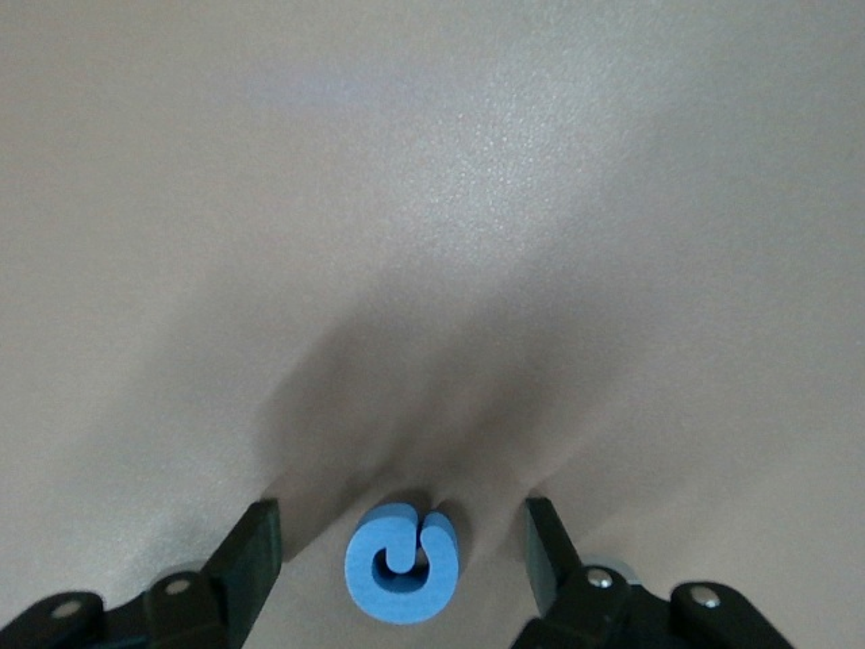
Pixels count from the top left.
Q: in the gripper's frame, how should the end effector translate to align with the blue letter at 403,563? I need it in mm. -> Right: 2 mm / down: 3 mm
